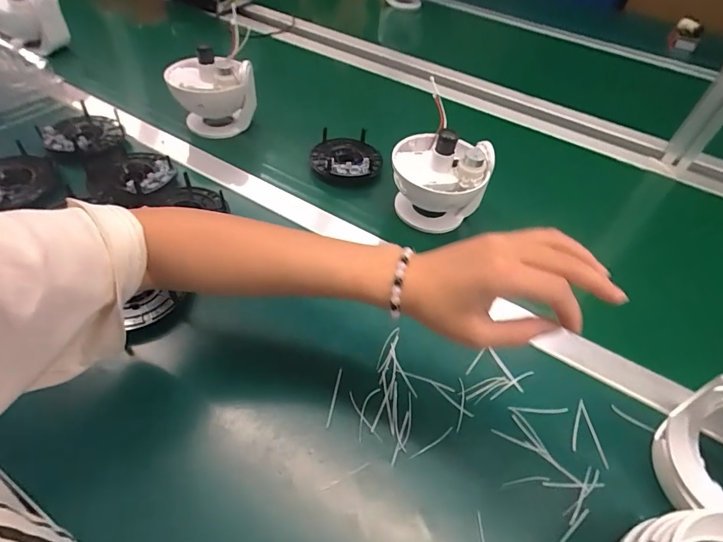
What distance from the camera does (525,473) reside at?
0.336 m

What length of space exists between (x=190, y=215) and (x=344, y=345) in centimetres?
19.2

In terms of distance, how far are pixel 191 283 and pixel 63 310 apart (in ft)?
0.266

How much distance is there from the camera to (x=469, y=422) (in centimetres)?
36.1

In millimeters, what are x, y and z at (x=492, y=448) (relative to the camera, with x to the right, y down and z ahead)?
(111, 150, 347)

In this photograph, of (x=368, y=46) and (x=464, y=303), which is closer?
(x=464, y=303)

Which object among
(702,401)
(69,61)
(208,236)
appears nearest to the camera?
(208,236)

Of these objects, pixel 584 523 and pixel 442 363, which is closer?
pixel 584 523

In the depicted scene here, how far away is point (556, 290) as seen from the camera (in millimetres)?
231

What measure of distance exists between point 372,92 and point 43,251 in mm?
843

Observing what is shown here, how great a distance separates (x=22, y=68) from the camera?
2.106ft

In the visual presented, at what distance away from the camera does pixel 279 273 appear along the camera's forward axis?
0.287 m

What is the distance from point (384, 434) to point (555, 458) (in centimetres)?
14.6

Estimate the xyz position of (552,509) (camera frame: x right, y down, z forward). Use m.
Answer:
(0.150, 0.187, 0.321)

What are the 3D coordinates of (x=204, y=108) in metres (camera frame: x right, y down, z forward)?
(-0.224, -0.233, 0.585)

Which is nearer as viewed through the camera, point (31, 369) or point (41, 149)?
point (31, 369)

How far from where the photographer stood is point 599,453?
1.156 ft

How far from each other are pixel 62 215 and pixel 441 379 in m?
0.324

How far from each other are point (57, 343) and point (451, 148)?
0.415 m

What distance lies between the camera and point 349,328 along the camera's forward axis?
410 mm

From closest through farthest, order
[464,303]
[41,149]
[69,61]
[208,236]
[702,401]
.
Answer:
1. [464,303]
2. [208,236]
3. [702,401]
4. [41,149]
5. [69,61]

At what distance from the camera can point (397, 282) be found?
0.864ft

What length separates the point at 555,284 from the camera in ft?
0.759
